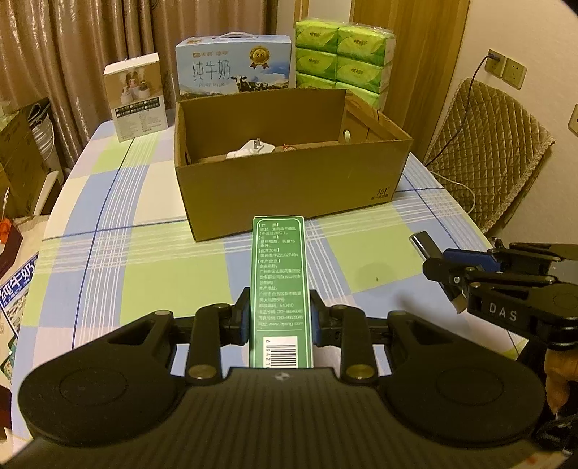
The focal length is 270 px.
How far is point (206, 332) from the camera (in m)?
0.082
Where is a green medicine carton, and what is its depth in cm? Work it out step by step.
Pixel: (278, 285)
Edges: (250, 292), (308, 292)
Size in pixels = 308 - 250 = 58 px
Actual size ~ 2.8 cm
Distance = focal length * actual size / size in pixels = 270 * 2.8 / 58 = 13.0 cm
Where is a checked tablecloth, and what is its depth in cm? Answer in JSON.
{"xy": [137, 260], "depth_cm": 34.2}
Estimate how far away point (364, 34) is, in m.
0.510
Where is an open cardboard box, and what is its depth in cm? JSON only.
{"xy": [289, 188], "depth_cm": 34.9}
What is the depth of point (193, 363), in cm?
6.4
